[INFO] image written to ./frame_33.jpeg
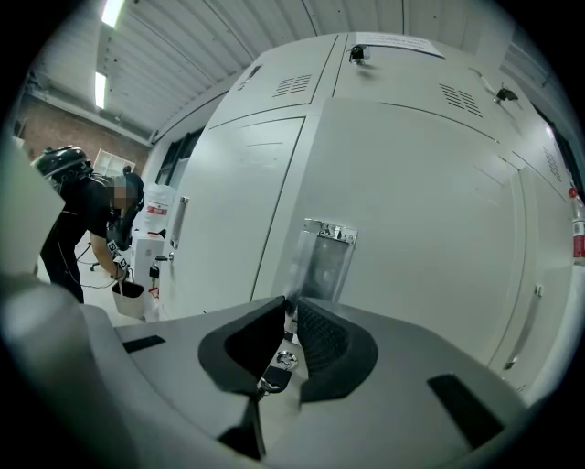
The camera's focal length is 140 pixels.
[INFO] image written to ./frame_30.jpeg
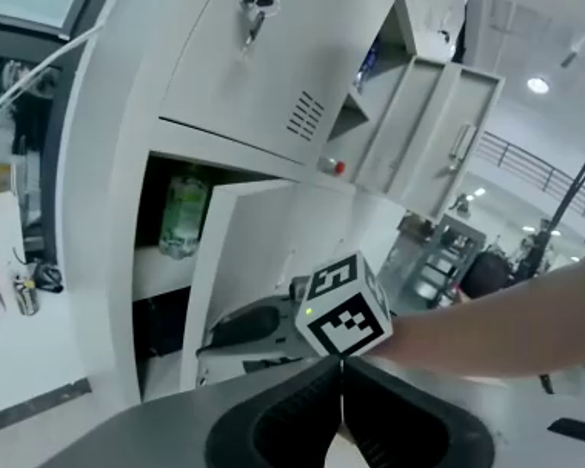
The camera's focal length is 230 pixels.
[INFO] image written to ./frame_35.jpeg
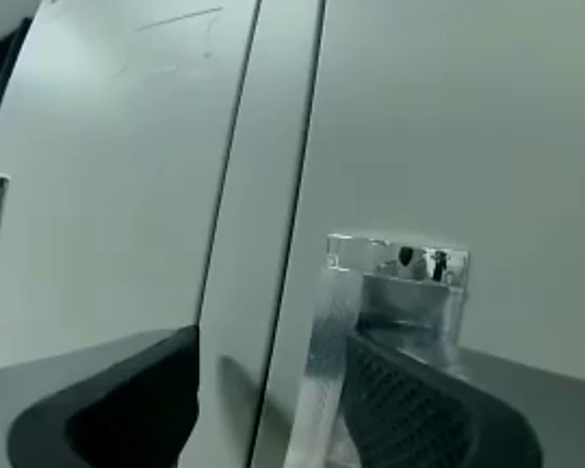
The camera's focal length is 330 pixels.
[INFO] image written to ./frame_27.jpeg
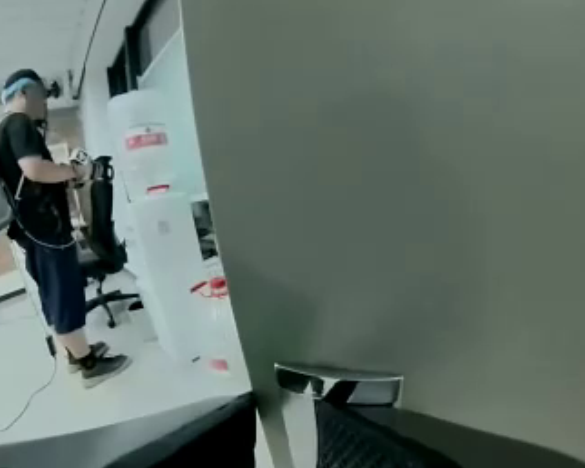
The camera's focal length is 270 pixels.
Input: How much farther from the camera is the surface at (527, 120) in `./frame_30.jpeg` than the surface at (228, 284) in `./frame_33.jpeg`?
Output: 3.435 m
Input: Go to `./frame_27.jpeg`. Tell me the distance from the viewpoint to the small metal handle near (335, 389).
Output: ~0.090 m
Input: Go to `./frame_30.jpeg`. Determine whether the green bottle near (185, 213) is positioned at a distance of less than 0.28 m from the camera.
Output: no
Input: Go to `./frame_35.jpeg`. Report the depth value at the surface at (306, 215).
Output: ~0.109 m
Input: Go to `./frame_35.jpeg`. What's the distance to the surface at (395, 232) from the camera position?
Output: ~0.097 m
